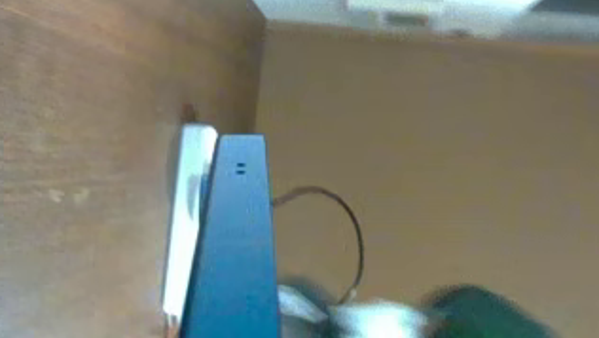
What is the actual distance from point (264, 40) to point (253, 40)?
88mm

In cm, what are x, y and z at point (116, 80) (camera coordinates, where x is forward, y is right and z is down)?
(46.7, -14.0, -6.7)

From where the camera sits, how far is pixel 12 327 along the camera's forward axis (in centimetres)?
35.0

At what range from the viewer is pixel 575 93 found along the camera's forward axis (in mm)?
968

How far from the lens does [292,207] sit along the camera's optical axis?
3.387ft

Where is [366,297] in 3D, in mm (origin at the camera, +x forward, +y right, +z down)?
(1008, 109, 211)

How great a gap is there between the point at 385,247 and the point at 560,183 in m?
0.278

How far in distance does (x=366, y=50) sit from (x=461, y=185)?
0.260 meters

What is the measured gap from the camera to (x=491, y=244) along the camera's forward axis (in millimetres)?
981

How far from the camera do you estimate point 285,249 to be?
103.4 centimetres

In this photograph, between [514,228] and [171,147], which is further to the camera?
[514,228]

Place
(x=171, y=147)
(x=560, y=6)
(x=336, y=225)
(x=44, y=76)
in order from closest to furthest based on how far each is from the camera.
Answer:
(x=44, y=76) → (x=171, y=147) → (x=560, y=6) → (x=336, y=225)

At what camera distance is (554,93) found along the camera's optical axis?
97.2 cm

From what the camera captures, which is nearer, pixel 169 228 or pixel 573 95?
pixel 169 228

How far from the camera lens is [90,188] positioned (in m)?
0.440

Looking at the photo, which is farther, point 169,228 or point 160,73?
point 169,228

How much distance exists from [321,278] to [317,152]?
207 millimetres

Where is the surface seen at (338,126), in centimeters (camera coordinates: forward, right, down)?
(101.8, 6.0, -6.7)

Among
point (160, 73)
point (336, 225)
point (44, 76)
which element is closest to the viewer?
point (44, 76)

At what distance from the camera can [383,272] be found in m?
1.004

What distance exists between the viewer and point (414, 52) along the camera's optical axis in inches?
39.52

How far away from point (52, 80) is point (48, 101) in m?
0.013

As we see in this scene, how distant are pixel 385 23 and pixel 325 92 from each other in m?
0.161
